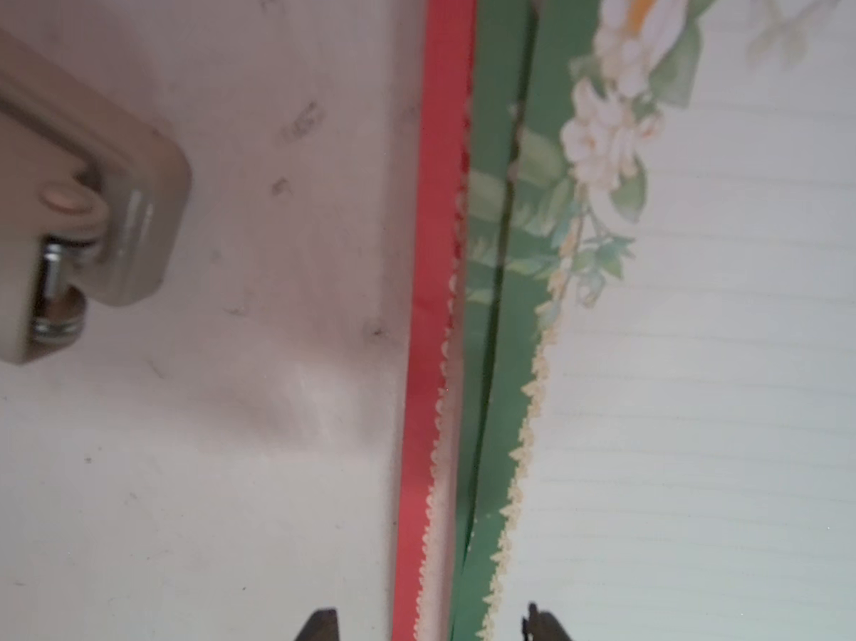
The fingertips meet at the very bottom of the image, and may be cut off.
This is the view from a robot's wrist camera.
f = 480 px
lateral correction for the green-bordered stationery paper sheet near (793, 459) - right: 81 mm
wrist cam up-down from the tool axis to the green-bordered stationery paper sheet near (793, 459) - up: 24 mm
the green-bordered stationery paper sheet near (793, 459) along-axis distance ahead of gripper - 24 mm
